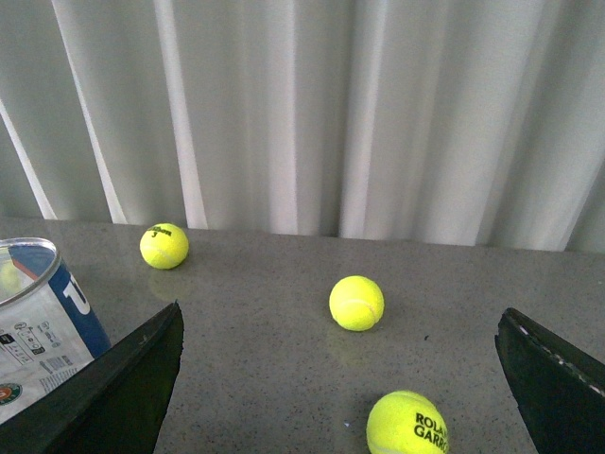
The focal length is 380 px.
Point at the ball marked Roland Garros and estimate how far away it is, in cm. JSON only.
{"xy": [408, 426], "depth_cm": 29.5}
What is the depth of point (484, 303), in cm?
53.0
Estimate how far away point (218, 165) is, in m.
0.635
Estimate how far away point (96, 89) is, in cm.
56.8
